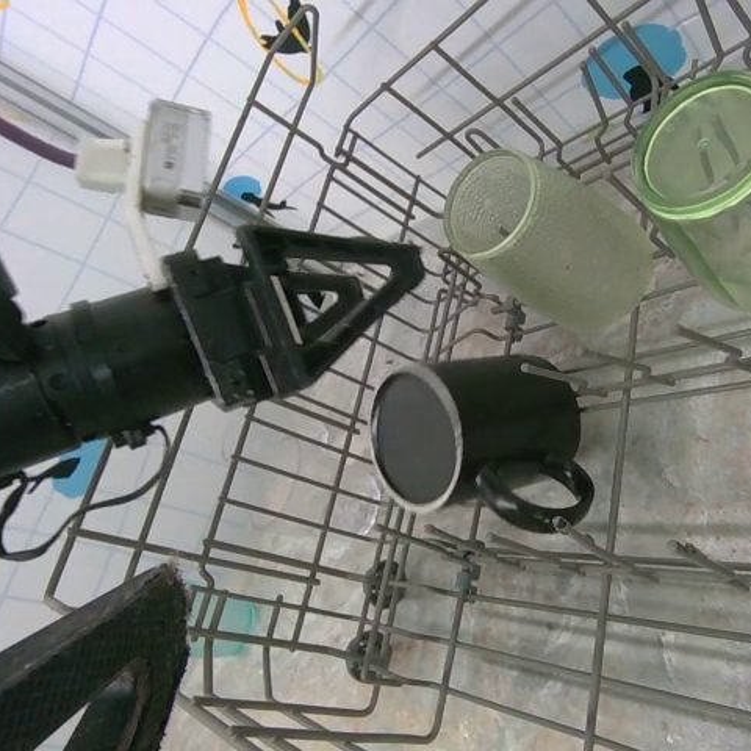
<question>What does the frosted pale green tumbler at (529, 226) measure across? Round it. Reply in plain English.</question>
<answer>It's about 0.07 m across.</answer>
<question>Work out how far the dark mug at (463, 429) is from the camera's viewpoint. Round it. Reply in plain English.</question>
<answer>The dark mug at (463, 429) sits about 0.31 m away.</answer>
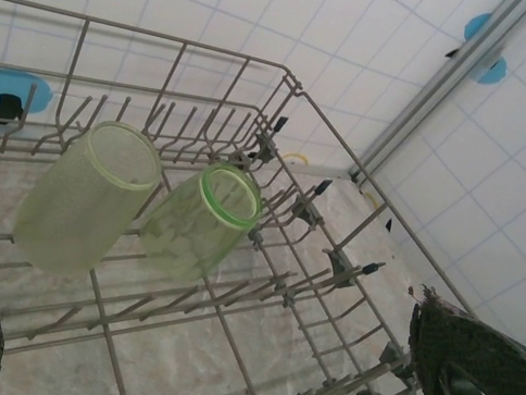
<question>What does the pale green tumbler at (207, 215) measure across? Round it. Reply in plain English.</question>
<answer>It's about 0.07 m across.</answer>
<question>Work out how far the pale green tumbler at (207, 215) is from the camera's viewpoint. Round it. Reply in plain English.</question>
<answer>The pale green tumbler at (207, 215) sits about 0.34 m away.</answer>
